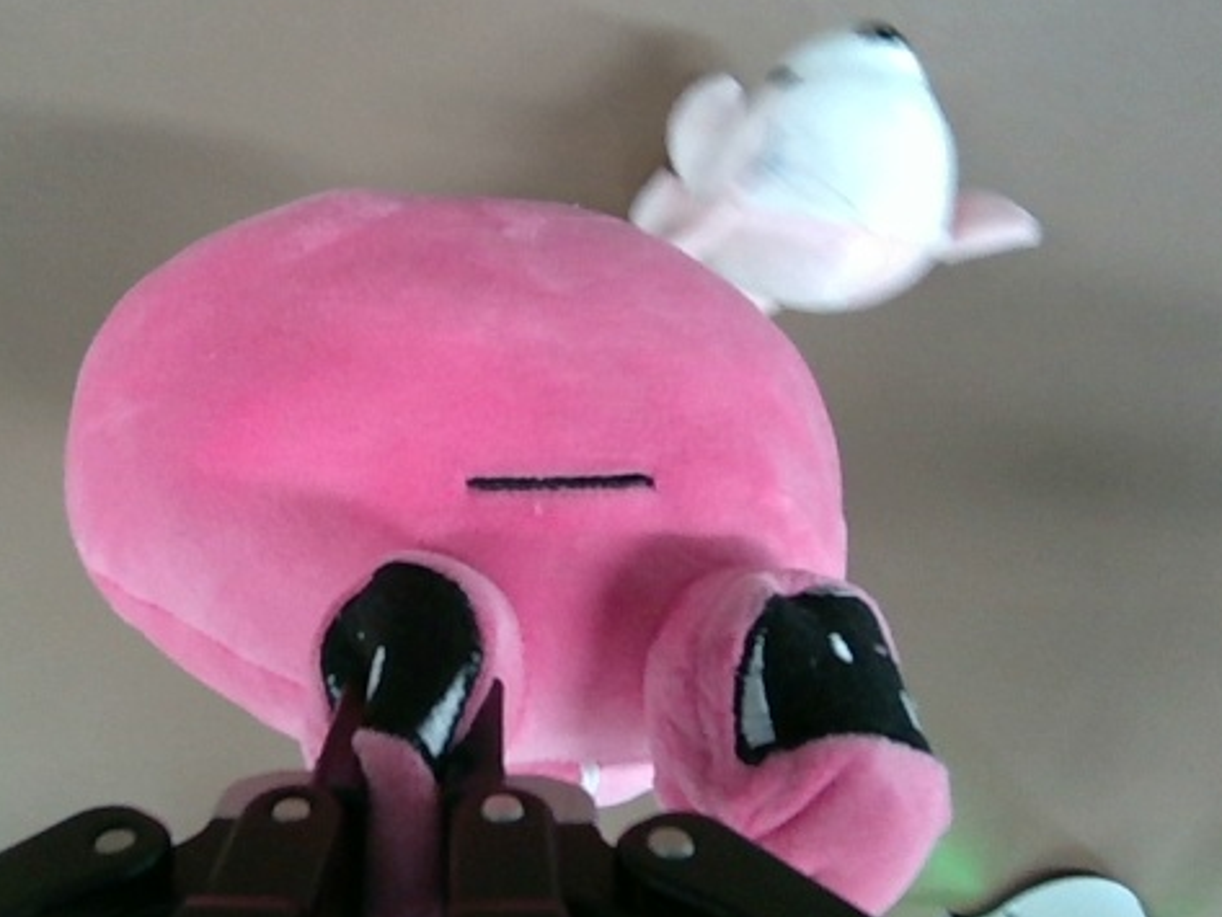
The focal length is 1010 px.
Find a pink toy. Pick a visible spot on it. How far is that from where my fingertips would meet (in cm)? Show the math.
Where the fingertips would meet: pixel (420, 772), depth ≈ 16.4 cm
Pink toy: pixel (419, 448), depth ≈ 18.8 cm
Ahead = object depth − fingertip depth = 18.8 − 16.4 = 2.4 cm
Right of the fingertips ≈ -0.2 cm
Down from the fingertips ≈ -5.2 cm
Straight-line distance = √(ahead² + right² + down²) = √(2.4² + (-0.2)² + (-5.2)²) = 5.7 cm
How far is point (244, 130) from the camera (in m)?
0.497
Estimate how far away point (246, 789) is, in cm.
13.0
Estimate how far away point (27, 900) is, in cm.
10.1
